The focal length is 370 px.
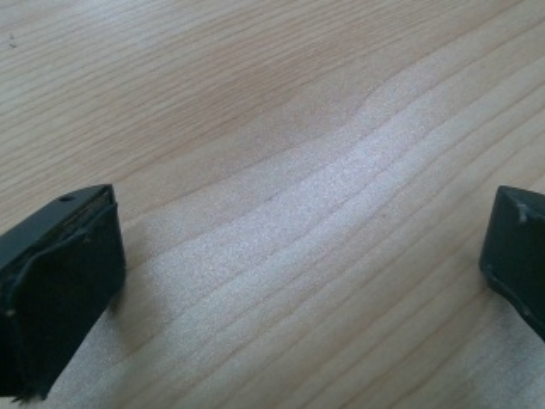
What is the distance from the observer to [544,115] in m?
0.149

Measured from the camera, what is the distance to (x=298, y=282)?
0.404 ft

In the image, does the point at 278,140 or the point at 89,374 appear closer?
the point at 89,374

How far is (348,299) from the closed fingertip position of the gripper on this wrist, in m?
0.033

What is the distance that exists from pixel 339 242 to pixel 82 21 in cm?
15.3

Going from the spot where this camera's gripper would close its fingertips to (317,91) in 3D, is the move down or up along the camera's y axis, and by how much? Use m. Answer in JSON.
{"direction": "up", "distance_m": 0.049}

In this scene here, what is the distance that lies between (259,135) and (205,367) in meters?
0.085

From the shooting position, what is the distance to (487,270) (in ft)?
0.315

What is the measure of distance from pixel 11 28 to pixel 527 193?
8.35 inches

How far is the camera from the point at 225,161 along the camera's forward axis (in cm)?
14.1

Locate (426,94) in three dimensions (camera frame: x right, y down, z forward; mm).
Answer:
(65, -46, 153)

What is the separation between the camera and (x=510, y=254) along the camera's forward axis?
0.086 m

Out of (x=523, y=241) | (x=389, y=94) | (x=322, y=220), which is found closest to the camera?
(x=523, y=241)

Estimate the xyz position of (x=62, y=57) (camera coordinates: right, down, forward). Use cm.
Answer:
(-9.2, -6.4, 16.2)

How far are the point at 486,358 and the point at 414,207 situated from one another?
0.176 ft

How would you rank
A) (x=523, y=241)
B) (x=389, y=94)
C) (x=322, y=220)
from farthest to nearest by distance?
(x=389, y=94), (x=322, y=220), (x=523, y=241)

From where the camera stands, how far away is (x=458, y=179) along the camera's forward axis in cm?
13.8

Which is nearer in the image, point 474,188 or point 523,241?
point 523,241

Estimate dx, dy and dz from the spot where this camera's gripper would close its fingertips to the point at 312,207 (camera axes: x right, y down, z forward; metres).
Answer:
(0.002, -0.001, 0.022)

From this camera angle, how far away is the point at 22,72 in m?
0.159

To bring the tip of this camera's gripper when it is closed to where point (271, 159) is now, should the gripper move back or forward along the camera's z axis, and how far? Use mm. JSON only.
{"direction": "forward", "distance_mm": 30}

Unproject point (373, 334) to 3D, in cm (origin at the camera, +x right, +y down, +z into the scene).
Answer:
(3.2, 4.1, 11.6)

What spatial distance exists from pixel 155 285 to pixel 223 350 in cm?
3.1

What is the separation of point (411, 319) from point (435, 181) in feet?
0.171

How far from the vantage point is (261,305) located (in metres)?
0.120

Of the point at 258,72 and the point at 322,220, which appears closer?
the point at 322,220

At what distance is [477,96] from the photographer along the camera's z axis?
153mm
